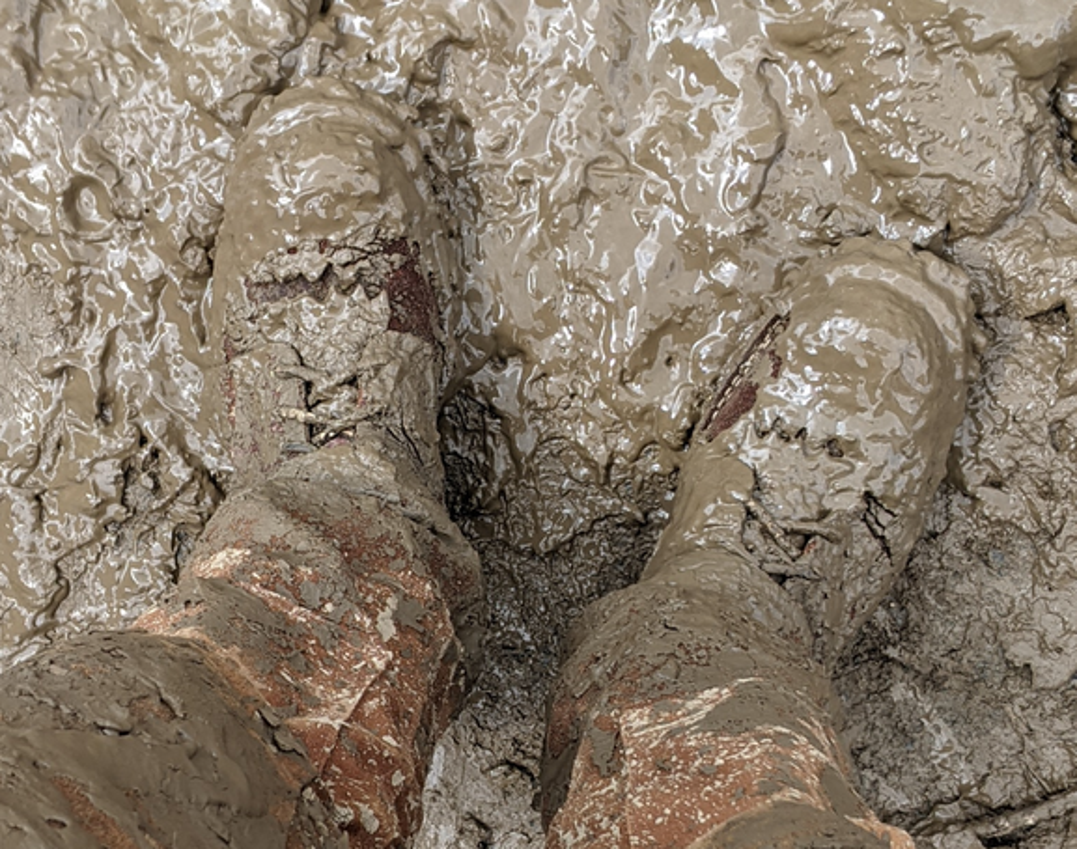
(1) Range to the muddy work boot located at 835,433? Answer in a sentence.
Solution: I'd estimate 56.8 cm.
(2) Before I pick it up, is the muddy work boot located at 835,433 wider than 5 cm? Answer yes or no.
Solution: Yes
